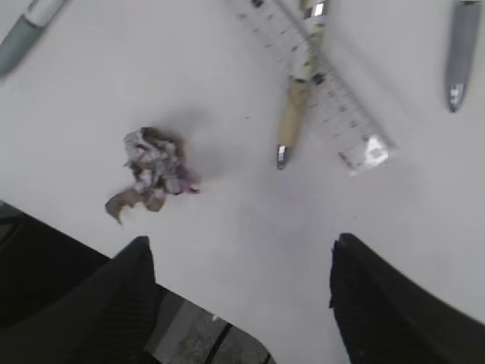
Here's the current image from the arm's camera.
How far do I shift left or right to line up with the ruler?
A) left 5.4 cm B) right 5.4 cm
B)

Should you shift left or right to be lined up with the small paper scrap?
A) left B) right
A)

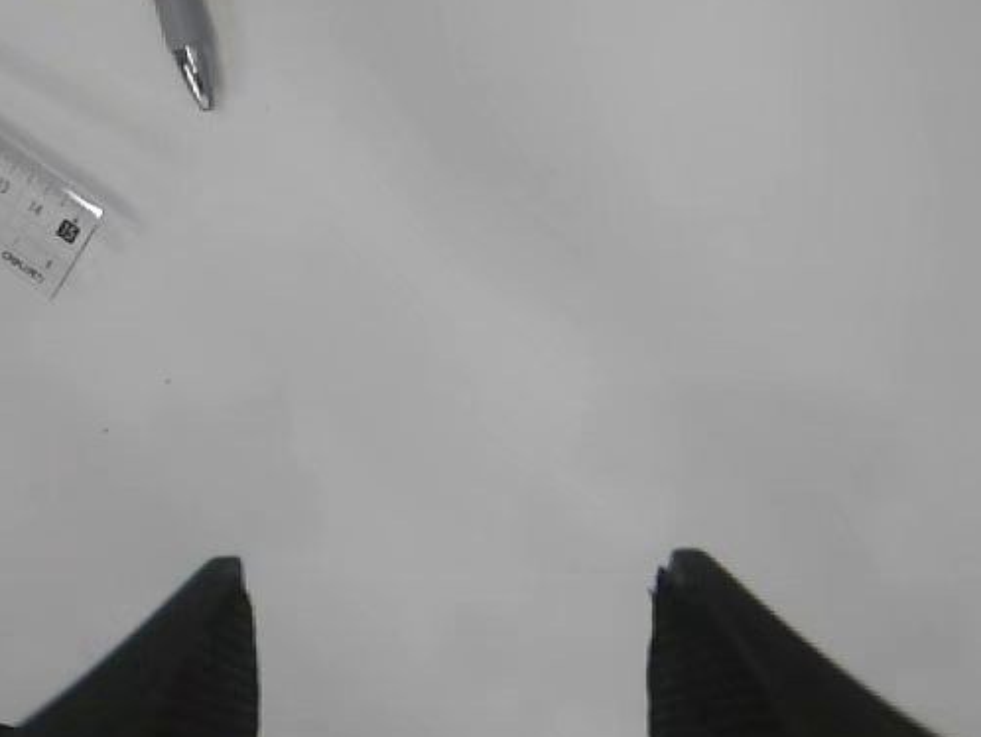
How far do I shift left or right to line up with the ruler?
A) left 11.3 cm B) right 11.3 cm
A)

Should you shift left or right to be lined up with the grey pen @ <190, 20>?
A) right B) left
B)

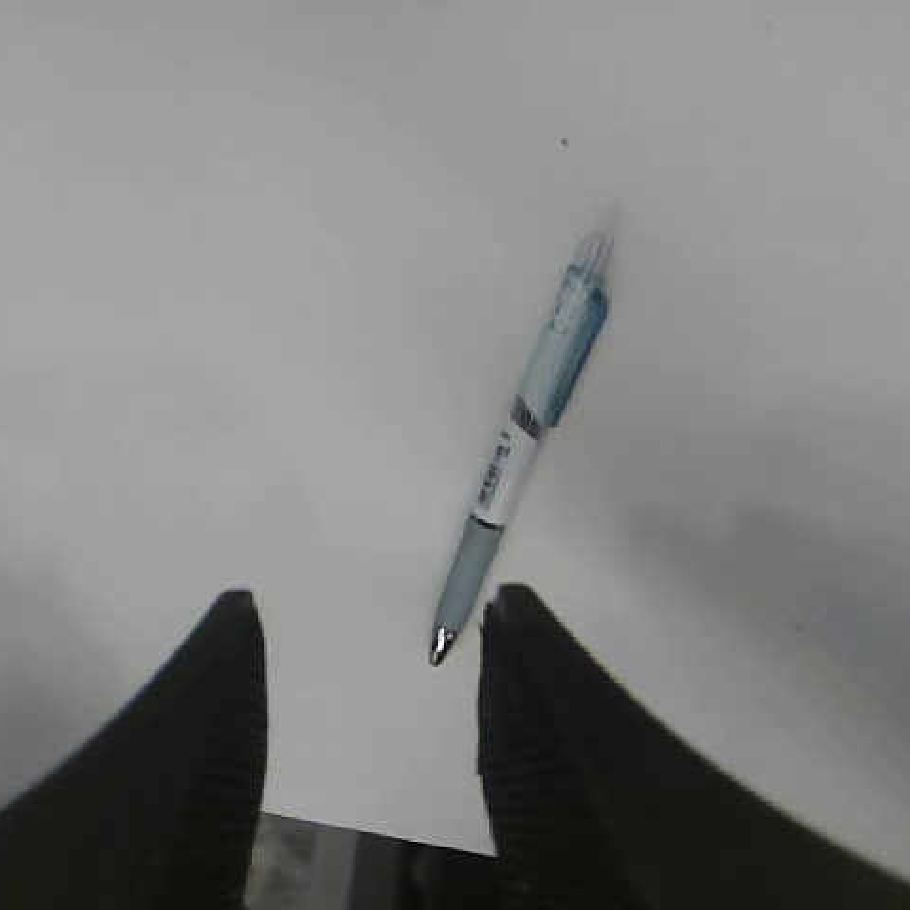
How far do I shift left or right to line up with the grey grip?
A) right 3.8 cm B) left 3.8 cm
A)

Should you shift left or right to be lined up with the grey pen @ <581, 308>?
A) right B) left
A)

